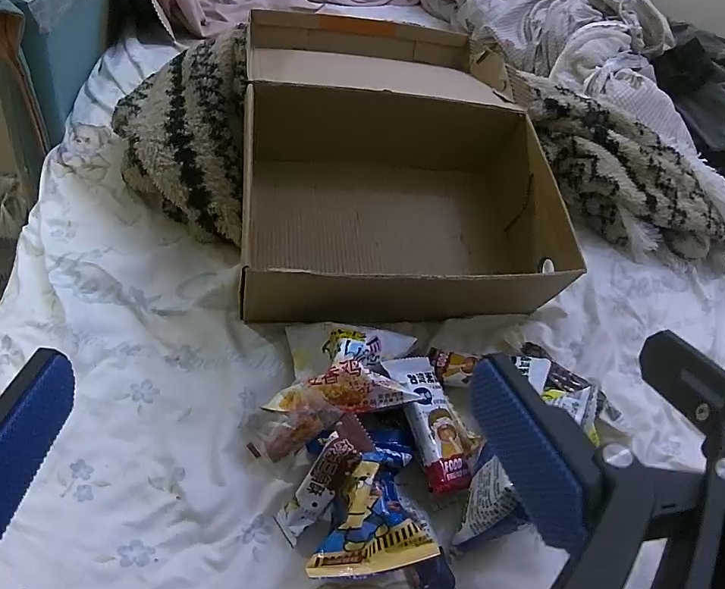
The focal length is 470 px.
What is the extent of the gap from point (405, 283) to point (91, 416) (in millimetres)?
245

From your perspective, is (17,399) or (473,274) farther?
(473,274)

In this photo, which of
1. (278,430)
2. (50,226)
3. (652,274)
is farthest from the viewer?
(652,274)

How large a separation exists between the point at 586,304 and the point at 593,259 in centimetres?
8.0

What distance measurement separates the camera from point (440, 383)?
0.356 m

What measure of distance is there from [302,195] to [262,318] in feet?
0.467

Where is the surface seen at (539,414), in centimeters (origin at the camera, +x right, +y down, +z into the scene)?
(3.8, 2.6, 9.3)

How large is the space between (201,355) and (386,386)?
0.147 meters

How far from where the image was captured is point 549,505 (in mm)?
80

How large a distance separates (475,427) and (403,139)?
0.286 metres

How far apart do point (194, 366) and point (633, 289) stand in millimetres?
461

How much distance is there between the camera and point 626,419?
36.5 cm

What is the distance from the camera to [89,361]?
12.38 inches

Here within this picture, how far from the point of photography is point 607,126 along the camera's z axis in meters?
0.524

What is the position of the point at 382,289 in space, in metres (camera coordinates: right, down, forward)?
(0.015, -0.004, 0.340)

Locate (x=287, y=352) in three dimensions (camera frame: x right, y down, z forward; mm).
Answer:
(-57, 46, 362)

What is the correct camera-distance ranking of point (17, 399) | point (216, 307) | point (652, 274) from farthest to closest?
point (652, 274) > point (216, 307) > point (17, 399)

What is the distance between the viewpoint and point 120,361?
0.323 meters

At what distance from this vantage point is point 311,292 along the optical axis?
0.335 metres

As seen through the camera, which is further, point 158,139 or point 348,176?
point 348,176

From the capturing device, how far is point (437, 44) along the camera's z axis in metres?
0.543

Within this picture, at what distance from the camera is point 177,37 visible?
85.8cm

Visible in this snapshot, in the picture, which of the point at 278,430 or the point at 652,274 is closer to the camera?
the point at 278,430
